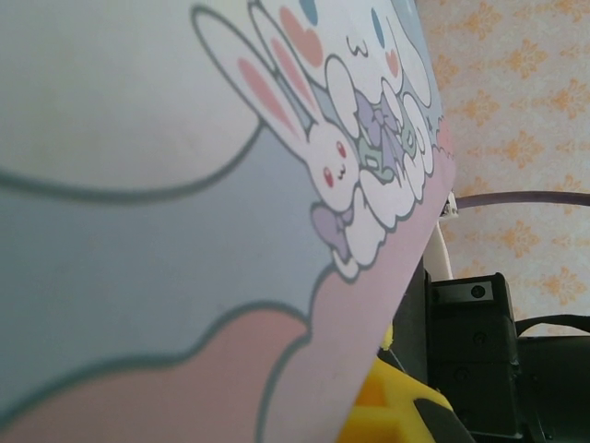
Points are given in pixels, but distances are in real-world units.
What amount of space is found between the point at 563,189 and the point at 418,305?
0.55 metres

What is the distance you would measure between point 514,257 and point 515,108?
0.24 meters

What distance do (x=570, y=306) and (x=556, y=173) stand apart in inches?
7.98

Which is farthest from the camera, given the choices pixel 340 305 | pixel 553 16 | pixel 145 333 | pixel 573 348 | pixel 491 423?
pixel 553 16

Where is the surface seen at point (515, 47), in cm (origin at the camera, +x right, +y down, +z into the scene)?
(35.9, -27.8, 57.2)

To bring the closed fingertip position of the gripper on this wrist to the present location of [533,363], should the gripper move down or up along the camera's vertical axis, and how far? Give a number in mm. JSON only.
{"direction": "down", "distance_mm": 36}

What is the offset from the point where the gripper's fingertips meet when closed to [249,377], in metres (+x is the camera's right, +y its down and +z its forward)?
(-0.006, -0.016, -0.049)

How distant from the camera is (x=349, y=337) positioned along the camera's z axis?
0.06 m

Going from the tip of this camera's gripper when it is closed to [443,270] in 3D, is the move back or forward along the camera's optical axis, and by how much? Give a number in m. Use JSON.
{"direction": "forward", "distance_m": 0.094}

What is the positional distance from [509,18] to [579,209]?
0.32 meters

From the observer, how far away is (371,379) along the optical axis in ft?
0.23

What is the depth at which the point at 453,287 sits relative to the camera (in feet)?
0.55

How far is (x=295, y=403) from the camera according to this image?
50 mm

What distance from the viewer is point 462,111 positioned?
61.3cm

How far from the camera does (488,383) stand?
13.3cm

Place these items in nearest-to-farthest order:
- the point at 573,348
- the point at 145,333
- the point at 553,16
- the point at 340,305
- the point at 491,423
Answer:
the point at 145,333 → the point at 340,305 → the point at 491,423 → the point at 573,348 → the point at 553,16

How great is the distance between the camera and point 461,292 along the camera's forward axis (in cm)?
16.5

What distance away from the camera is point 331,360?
0.06m

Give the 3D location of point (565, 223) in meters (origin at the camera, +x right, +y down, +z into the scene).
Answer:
(0.416, 0.002, 0.542)

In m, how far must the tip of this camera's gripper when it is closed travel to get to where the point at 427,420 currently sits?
0.04

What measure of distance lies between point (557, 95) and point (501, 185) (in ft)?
0.50

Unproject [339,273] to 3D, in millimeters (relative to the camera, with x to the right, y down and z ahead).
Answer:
(9, 9, 65)

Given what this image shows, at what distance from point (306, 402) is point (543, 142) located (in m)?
0.66

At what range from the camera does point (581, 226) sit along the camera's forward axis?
1.750 ft

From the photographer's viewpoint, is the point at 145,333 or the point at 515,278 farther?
the point at 515,278

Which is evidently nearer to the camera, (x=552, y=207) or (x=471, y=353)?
(x=471, y=353)
